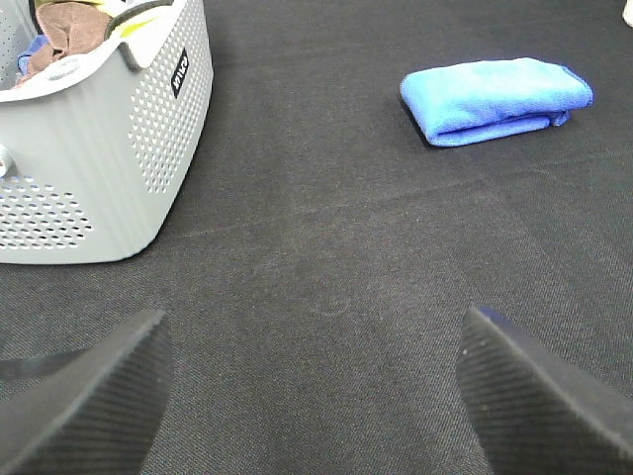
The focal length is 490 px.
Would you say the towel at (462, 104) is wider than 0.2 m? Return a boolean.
False

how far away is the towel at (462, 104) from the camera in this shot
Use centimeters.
Approx. 52.3 cm

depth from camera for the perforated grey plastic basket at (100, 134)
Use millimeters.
Approx. 346 mm

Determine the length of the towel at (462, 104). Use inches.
Approx. 7.3 in

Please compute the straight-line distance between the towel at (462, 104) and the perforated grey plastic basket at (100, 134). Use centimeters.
Approx. 36.1 cm

